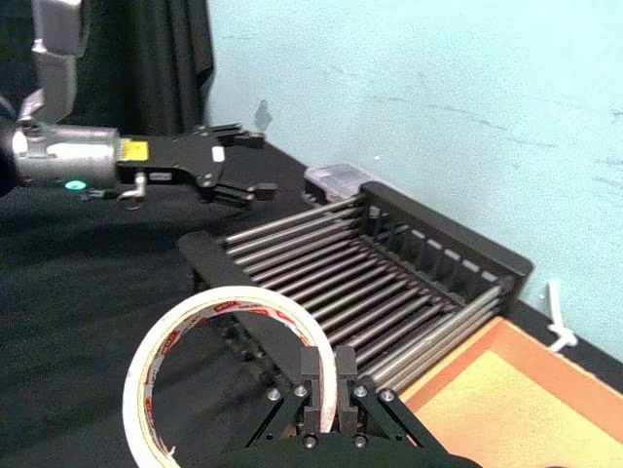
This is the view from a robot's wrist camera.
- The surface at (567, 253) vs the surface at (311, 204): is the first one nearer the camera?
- yes
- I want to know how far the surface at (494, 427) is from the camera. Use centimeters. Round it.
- 31 centimetres
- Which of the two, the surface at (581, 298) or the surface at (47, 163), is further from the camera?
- the surface at (581, 298)
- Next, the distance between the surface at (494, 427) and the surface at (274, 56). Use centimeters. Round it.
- 72 centimetres
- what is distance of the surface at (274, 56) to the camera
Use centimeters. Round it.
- 76 centimetres
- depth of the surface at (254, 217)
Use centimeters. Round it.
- 57 centimetres
